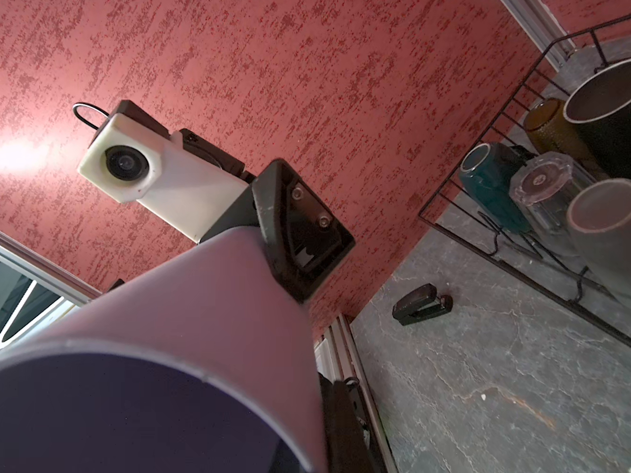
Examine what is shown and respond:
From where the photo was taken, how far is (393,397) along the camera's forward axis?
0.52m

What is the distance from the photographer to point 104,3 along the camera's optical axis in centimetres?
56.5

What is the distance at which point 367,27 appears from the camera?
62.1cm

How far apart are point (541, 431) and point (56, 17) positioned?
36.60 inches

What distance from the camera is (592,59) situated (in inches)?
21.97

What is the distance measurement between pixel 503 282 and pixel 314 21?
1.811 feet

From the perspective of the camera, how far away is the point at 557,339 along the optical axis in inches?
14.41

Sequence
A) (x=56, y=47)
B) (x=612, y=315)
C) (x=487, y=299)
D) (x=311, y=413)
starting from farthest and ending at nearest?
1. (x=56, y=47)
2. (x=487, y=299)
3. (x=612, y=315)
4. (x=311, y=413)

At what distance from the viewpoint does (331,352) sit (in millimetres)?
746

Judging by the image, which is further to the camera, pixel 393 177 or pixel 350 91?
pixel 393 177

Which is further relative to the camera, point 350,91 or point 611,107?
point 350,91

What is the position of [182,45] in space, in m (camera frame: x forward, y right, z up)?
(0.599, -0.257, 0.344)

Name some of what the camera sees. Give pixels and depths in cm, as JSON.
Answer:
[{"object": "small black stapler", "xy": [422, 303], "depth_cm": 52.5}]

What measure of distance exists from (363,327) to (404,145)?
0.38 metres

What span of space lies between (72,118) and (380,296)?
0.72 meters

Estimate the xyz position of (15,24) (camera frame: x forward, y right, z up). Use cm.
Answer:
(56.2, -54.7, 36.1)

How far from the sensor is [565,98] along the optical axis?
0.56m

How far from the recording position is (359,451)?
0.07m
